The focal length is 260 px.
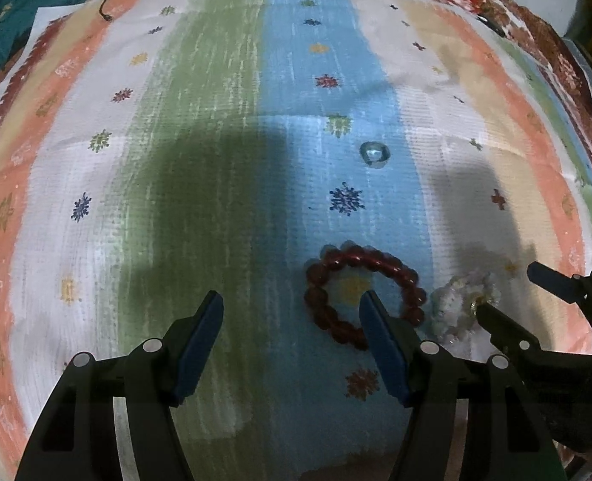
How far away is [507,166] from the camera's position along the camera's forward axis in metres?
0.19

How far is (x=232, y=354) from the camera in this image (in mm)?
131

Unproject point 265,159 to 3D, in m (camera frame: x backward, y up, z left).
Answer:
(-0.166, 0.053, 0.020)

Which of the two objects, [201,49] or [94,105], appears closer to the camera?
[94,105]

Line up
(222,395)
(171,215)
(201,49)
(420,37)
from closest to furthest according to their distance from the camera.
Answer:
(222,395) < (171,215) < (201,49) < (420,37)

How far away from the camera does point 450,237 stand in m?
0.17

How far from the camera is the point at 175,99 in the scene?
17.5cm

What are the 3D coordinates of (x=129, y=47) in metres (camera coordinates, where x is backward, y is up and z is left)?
(-0.190, 0.218, 0.190)

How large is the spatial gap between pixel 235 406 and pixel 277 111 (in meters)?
0.20

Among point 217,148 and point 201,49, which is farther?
point 201,49

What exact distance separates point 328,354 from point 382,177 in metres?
0.12

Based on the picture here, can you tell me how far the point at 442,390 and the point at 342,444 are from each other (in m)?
0.11

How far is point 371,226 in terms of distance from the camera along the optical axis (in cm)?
16.3

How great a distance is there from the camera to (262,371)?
13.1 centimetres

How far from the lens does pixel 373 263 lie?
0.504ft

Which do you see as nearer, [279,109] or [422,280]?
[422,280]

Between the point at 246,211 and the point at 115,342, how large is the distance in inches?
4.58

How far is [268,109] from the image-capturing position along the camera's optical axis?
17.9 centimetres

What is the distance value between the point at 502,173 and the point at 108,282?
333 millimetres

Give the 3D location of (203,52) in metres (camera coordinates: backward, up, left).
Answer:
(-0.194, 0.182, 0.090)

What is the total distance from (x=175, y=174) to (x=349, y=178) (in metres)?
0.12

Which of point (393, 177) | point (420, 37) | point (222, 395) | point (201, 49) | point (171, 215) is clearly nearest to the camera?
point (222, 395)

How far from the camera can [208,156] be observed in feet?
0.53
